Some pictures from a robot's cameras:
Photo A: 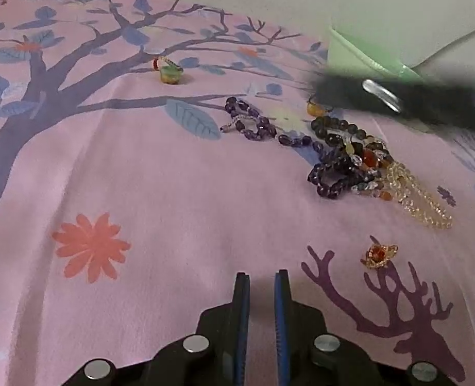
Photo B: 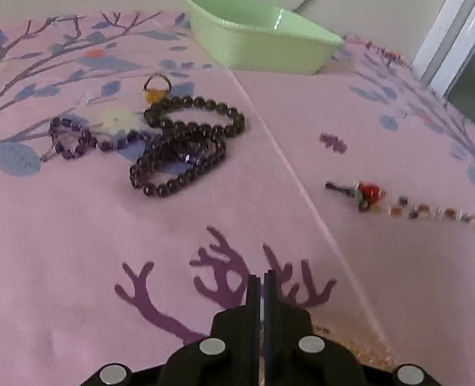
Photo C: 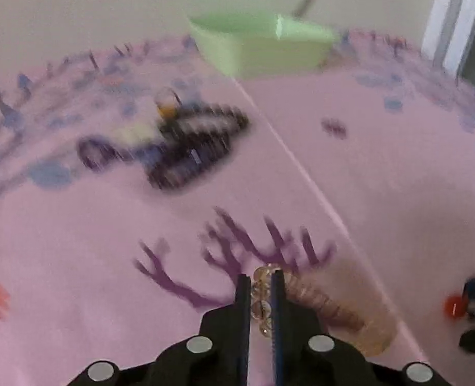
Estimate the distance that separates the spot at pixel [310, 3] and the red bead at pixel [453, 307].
Approximately 52.8 cm.
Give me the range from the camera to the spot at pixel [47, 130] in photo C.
Approximately 26.4 cm.
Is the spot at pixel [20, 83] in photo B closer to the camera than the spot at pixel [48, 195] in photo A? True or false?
False.
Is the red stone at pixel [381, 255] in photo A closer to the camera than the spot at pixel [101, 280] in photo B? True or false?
False.
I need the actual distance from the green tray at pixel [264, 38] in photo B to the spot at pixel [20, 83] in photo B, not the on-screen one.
Approximately 24.1 cm.
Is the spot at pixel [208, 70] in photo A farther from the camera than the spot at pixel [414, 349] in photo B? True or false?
True.
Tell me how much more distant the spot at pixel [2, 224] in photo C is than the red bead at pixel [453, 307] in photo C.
Approximately 3.7 cm.
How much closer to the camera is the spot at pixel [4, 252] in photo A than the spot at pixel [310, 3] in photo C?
38.0 cm.
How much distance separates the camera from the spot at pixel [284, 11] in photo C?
Approximately 47.9 cm.
